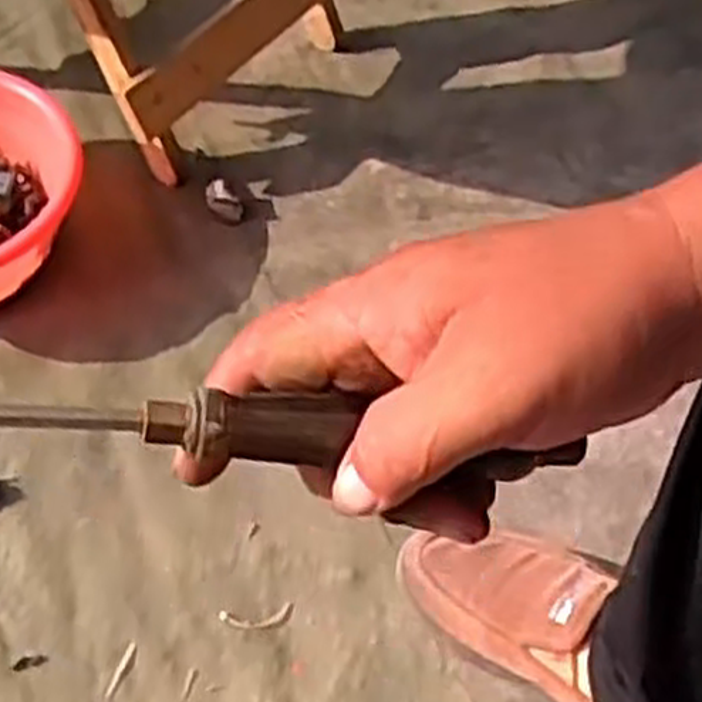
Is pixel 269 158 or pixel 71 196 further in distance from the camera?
pixel 269 158

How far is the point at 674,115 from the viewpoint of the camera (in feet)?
3.503

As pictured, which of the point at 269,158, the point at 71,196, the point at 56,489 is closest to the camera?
the point at 56,489

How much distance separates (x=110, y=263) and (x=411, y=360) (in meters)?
0.704

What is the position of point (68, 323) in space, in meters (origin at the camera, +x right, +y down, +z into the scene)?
(-0.237, -0.023, 0.930)

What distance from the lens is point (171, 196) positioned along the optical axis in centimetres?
101.0

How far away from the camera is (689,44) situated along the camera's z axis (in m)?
1.155

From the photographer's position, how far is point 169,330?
94.5cm

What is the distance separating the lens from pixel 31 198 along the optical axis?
3.099ft

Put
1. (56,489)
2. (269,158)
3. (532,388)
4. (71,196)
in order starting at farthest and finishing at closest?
(269,158) > (71,196) > (56,489) > (532,388)

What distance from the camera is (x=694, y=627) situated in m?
0.571

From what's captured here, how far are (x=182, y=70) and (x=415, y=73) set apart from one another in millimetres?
272

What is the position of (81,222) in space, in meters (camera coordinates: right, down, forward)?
(-0.232, -0.110, 0.954)

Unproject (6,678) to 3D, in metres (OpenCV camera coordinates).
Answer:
(-0.228, 0.217, 0.727)

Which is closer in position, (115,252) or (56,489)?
(56,489)

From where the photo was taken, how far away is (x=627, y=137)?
1.041m

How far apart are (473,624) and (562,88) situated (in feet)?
1.904

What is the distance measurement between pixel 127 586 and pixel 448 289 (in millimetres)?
564

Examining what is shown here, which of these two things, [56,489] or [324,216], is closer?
[56,489]

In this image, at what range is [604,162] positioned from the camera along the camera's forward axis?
3.417 feet

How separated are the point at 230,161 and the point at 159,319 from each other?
0.180 metres

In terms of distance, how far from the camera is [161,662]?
75.1cm

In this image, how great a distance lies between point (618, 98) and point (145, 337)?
0.516 metres
